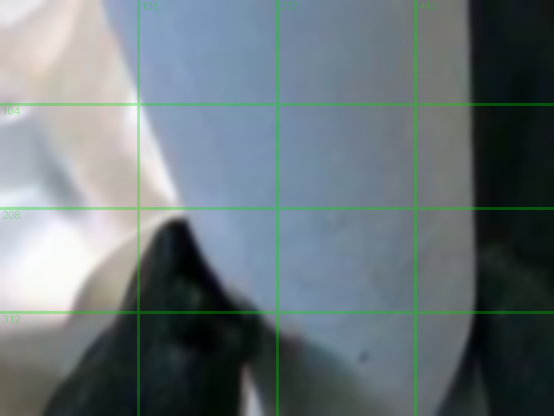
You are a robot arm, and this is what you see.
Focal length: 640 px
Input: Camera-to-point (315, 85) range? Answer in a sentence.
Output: The picture puts point (315, 85) at a depth of 2.4 inches.
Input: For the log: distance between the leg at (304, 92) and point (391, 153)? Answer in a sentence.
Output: The estimated distance from point (391, 153) to the leg at (304, 92) is 0.5 inches.
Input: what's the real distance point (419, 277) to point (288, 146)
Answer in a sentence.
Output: Taking depth into account, point (419, 277) and point (288, 146) are 1.0 inches apart.
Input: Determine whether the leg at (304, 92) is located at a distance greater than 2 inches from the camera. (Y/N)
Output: Y
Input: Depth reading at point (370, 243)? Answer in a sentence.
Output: Measured from the camera, point (370, 243) is 2.8 inches away.
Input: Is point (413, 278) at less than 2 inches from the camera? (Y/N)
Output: N
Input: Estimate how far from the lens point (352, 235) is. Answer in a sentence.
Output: Relative to the camera, point (352, 235) sits at a depth of 2.8 inches.
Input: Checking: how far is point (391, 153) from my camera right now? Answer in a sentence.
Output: Measured from the camera, point (391, 153) is 2.6 inches away.
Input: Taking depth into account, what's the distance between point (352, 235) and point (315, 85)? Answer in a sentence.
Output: Point (315, 85) lies at a distance from point (352, 235) of about 0.7 inches.
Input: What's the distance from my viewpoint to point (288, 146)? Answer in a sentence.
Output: Point (288, 146) lies at roughly 2.5 inches from the camera.
